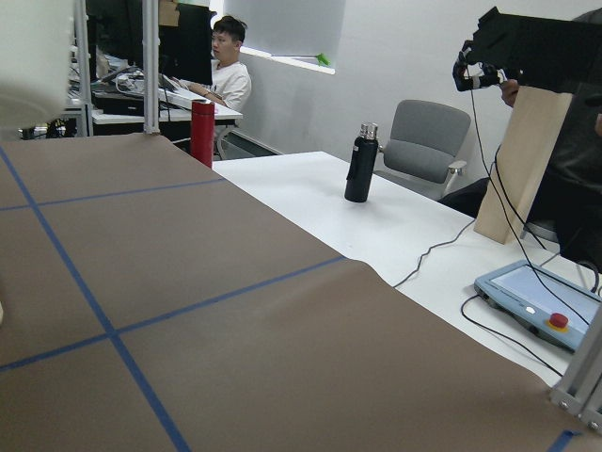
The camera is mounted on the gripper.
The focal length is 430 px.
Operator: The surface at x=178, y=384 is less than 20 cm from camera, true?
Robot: no
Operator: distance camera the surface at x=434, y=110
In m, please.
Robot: 2.556 m
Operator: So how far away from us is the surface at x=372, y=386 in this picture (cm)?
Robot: 49.6 cm
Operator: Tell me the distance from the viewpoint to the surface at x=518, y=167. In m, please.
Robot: 1.110 m
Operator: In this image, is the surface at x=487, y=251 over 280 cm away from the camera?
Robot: no
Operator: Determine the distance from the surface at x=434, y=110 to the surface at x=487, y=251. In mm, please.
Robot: 1648 mm
